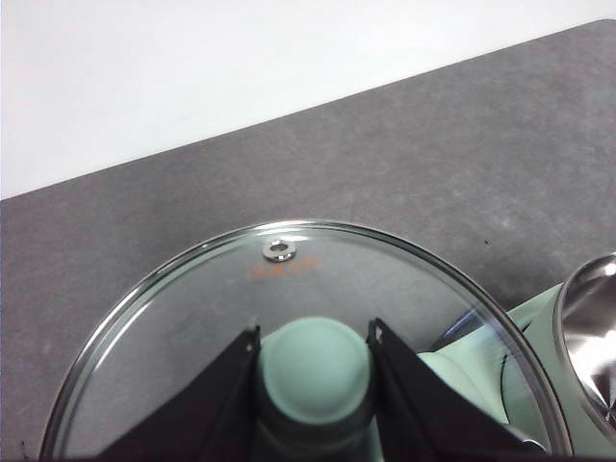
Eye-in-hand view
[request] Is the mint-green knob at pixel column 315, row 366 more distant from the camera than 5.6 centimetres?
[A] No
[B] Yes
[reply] B
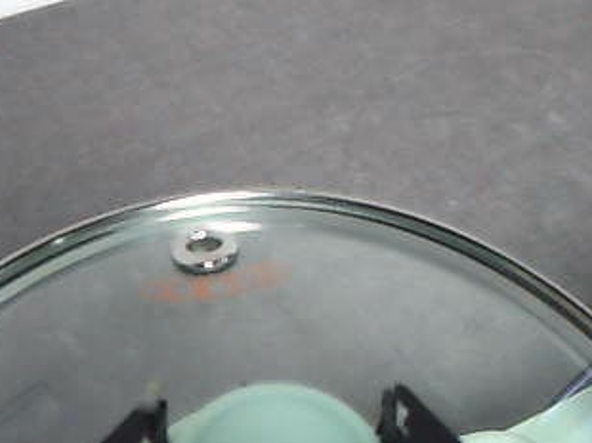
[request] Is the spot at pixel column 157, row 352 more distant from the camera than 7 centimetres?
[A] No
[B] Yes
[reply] B
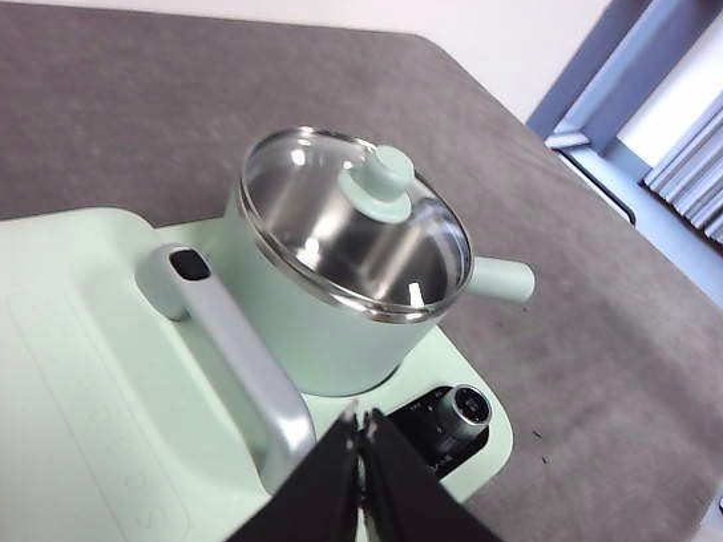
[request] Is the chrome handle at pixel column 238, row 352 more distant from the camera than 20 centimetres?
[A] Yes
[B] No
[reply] A
